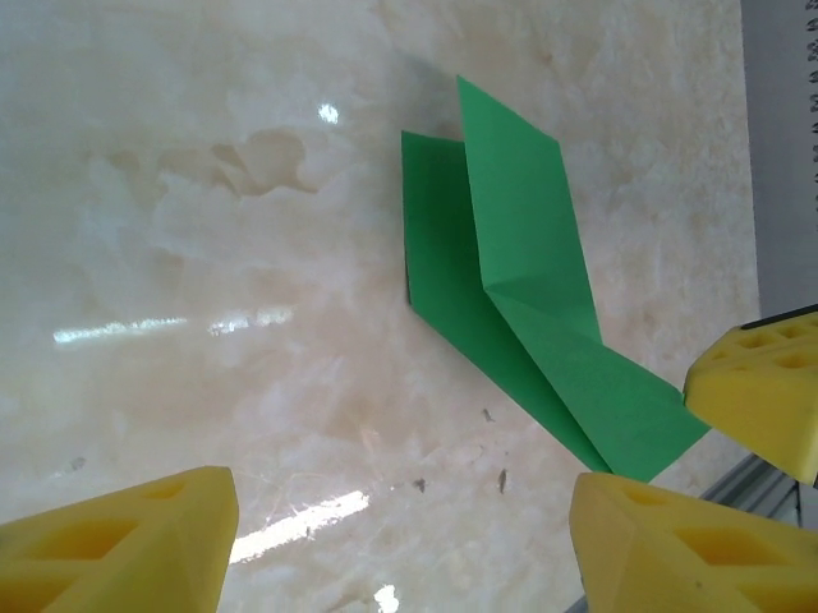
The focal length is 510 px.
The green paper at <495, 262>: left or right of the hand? right
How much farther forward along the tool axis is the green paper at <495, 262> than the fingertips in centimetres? 12.6
